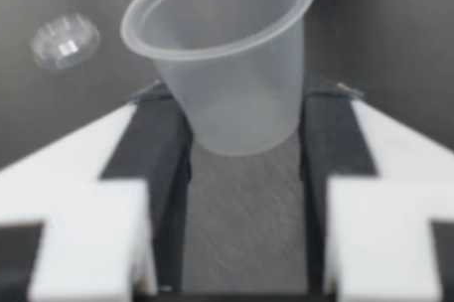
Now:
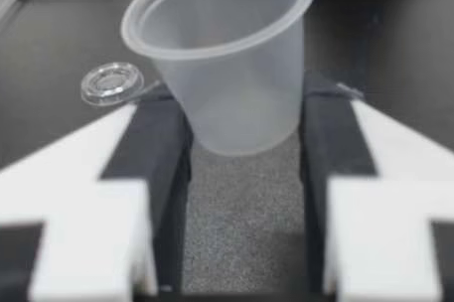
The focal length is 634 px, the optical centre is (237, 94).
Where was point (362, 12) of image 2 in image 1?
out of view
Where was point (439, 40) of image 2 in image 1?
out of view
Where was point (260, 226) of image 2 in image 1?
[231, 167]
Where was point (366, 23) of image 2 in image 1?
out of view
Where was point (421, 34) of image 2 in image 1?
out of view
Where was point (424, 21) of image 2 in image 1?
out of view
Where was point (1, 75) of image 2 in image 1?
out of view
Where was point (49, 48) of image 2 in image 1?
out of view
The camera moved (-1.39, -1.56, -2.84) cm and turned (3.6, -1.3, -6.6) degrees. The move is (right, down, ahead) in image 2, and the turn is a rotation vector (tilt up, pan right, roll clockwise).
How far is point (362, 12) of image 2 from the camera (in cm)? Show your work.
Same point in image 1: out of view, so can't triangulate
Depth by eye ≈ 53.4 cm
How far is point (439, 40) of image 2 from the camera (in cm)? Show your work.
Same point in image 1: out of view, so can't triangulate
Depth by eye ≈ 48.1 cm
